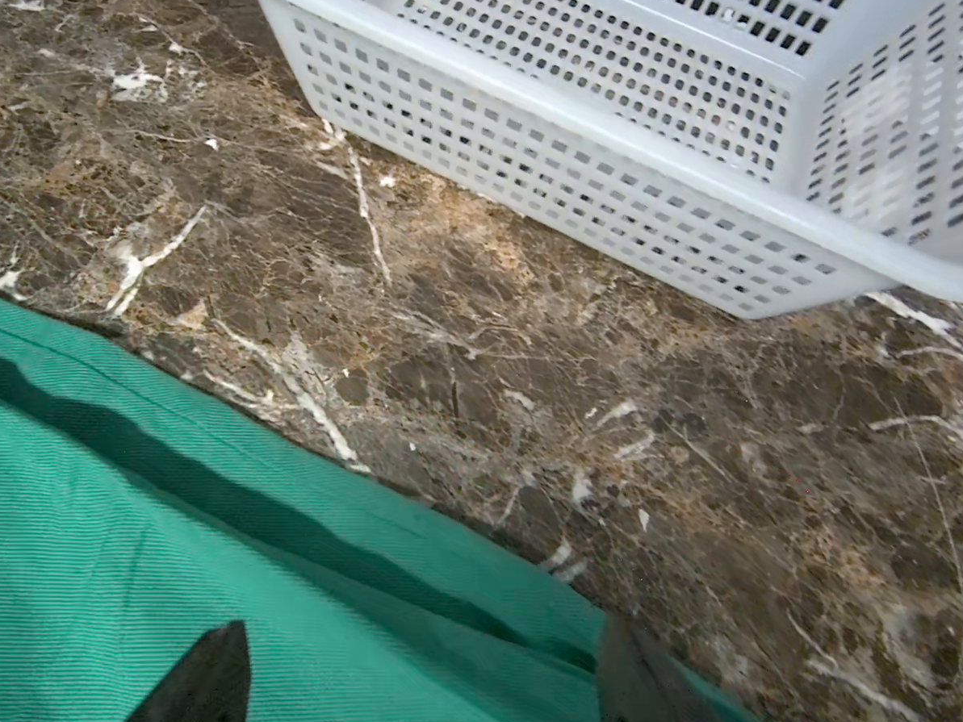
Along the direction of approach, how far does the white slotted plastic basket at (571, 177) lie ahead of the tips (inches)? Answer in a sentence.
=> Along the gripper's pointing direction, the white slotted plastic basket at (571, 177) lies ahead of the fingertips by 7.2 inches.
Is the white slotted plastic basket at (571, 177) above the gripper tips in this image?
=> Yes.
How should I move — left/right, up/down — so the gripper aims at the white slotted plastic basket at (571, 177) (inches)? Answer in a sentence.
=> Depth aside, aligning with the white slotted plastic basket at (571, 177) needs a move of 2.6 inches to the right and 1.5 inches up.
